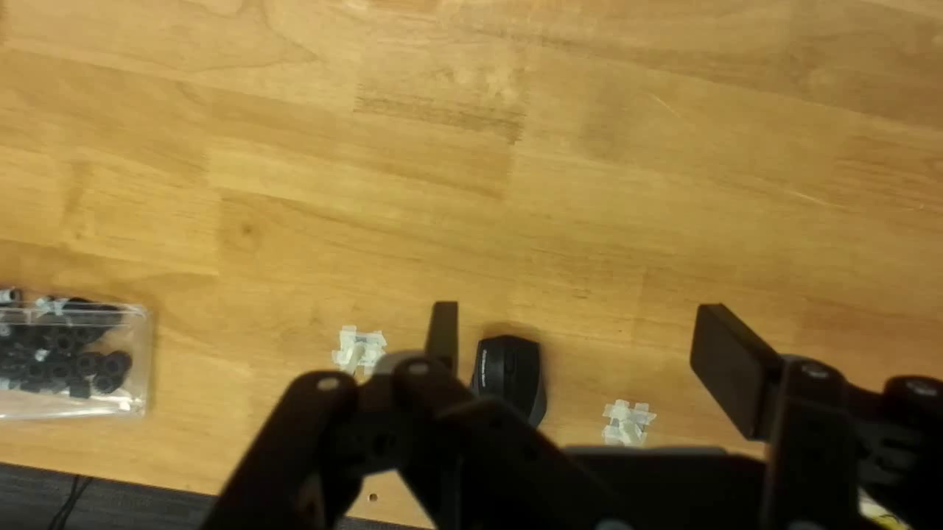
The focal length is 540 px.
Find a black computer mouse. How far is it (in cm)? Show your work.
Pixel: (509, 372)
Edge pixels: (475, 371), (543, 384)
Size in the image = √((543 - 475)² + (384 - 371)²) = 69 px
Actual size ≈ 5.9 cm
Distance = focal length × actual size / size in the image = 540 × 5.9 / 69 = 46.2 cm
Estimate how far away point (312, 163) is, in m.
0.443
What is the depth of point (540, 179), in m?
0.446
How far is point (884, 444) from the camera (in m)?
0.112
